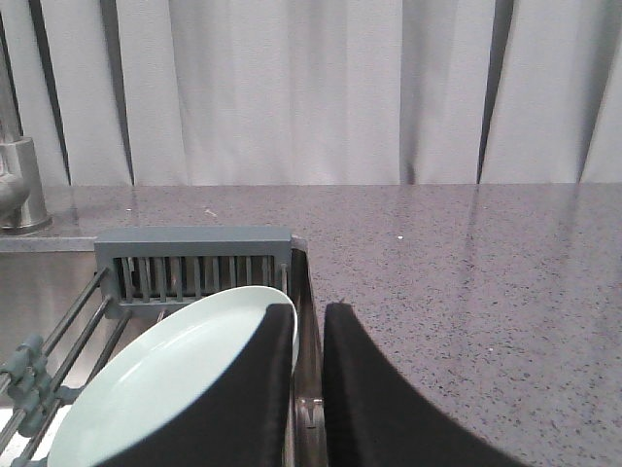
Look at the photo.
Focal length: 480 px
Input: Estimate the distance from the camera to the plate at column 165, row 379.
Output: 14.1 inches, roughly.
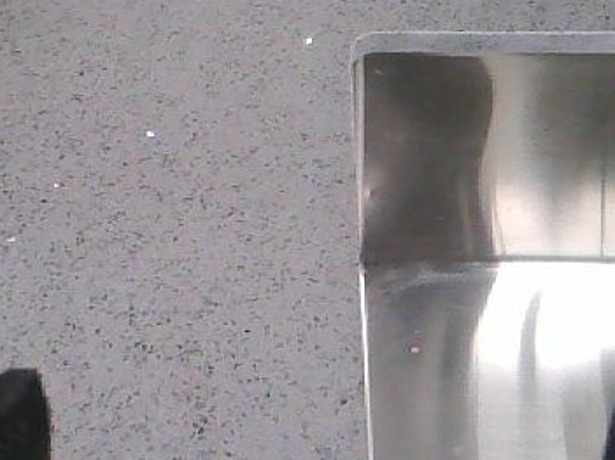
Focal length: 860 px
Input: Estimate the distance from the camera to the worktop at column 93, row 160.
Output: 16.1 inches, roughly.
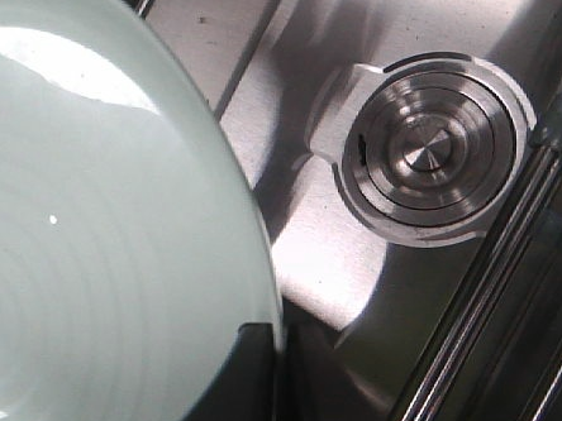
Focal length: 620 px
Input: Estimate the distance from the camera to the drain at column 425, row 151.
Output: 17.4 inches, roughly.
